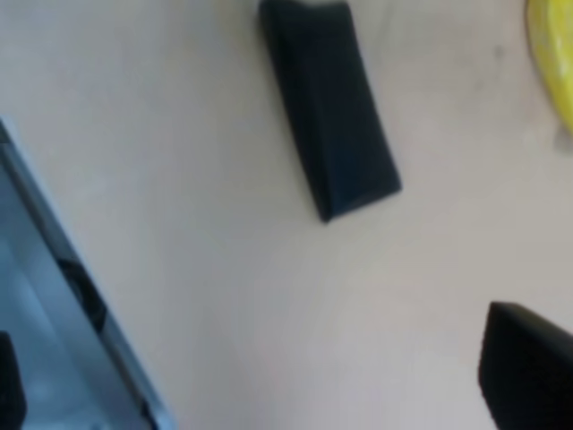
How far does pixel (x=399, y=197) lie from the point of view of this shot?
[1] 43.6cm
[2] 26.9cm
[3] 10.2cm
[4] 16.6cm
1
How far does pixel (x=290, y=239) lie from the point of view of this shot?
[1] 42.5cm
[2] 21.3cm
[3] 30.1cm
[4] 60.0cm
1
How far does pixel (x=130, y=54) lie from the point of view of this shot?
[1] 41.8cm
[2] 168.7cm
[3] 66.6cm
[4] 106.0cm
1
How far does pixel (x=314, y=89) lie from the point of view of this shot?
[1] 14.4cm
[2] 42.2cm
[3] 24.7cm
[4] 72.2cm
2
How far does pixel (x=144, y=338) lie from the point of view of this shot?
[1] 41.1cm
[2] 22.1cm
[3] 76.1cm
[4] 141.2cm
1
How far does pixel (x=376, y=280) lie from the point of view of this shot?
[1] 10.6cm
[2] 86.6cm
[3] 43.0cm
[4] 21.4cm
3
